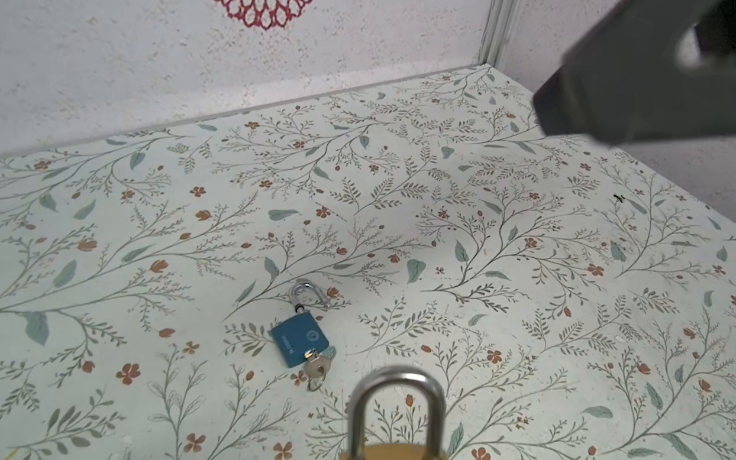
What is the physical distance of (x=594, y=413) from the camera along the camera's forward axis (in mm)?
311

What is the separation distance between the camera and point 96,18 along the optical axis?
1.661 feet

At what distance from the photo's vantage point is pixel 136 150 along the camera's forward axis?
1.688 ft

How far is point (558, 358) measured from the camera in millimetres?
347

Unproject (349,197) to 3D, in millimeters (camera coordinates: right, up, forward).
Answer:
(-21, 34, 487)

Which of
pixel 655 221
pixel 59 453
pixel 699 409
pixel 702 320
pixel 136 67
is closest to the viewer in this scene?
pixel 59 453

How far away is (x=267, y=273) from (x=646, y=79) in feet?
1.197

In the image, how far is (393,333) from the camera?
1.160 feet

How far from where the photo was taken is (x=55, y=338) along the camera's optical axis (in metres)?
0.330

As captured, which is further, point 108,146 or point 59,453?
point 108,146

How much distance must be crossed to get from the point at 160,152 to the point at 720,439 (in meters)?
0.643

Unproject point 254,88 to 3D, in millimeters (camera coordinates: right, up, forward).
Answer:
(-171, 198, 645)

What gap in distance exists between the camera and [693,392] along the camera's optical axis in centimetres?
33.2

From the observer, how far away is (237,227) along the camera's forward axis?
435mm

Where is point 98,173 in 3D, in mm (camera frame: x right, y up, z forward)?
(-302, 56, 478)

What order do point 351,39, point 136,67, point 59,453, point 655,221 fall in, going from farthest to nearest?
point 351,39 → point 136,67 → point 655,221 → point 59,453

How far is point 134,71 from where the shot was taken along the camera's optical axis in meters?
0.555

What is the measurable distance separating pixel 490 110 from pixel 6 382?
0.673m

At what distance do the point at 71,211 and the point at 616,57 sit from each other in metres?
0.501

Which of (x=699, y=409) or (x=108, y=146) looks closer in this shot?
(x=699, y=409)

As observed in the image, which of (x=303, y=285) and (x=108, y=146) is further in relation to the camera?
(x=108, y=146)

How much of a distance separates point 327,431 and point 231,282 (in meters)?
0.166

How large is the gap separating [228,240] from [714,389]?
1.607 ft
